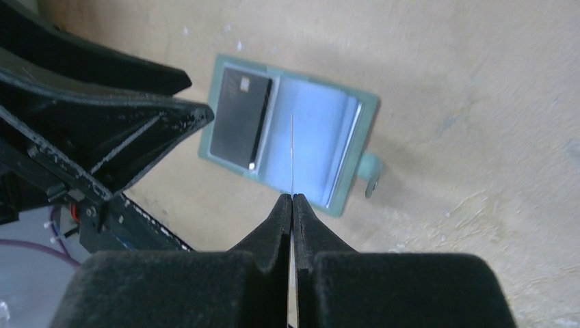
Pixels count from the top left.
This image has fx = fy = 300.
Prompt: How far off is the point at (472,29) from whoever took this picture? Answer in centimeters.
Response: About 18.6 cm.

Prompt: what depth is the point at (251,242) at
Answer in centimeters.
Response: About 8.6 cm.

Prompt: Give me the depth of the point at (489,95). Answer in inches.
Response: About 7.4 in.

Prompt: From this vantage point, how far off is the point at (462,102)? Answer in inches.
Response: About 7.7 in.

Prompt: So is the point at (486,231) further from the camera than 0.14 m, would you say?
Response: Yes.

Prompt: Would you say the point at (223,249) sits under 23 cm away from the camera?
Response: No.

